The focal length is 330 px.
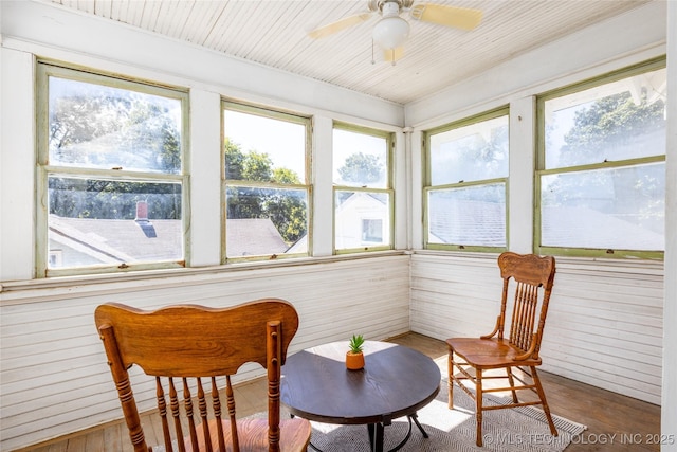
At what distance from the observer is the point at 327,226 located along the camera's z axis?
3.65 m

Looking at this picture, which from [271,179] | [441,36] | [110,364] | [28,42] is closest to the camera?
[110,364]

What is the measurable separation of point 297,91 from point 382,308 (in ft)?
8.67

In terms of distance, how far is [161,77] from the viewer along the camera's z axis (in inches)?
104

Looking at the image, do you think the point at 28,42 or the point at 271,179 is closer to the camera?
the point at 28,42

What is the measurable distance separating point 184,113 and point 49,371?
2.10 m

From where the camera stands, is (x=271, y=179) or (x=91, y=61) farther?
(x=271, y=179)

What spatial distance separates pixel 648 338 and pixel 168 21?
434cm

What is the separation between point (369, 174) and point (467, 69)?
4.99 feet

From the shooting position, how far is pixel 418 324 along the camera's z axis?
4.18m

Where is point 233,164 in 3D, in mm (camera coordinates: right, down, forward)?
(-980, -571, 3086)

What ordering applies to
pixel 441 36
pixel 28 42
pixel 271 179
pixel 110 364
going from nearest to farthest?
1. pixel 110 364
2. pixel 28 42
3. pixel 441 36
4. pixel 271 179

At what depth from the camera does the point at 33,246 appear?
2.22 metres

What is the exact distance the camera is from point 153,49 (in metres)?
2.65

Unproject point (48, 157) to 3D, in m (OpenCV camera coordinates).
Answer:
(-2.01, -0.48, 2.30)

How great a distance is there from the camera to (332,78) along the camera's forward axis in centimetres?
358

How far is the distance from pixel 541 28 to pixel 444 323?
3.03 metres

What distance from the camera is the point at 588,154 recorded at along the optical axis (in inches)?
112

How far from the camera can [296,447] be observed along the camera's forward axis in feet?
3.95

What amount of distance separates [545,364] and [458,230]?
156 centimetres

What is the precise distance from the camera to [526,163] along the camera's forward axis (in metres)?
3.18

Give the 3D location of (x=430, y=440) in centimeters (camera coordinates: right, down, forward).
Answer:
(58, 137, 212)

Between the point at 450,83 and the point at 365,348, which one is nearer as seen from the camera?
the point at 365,348
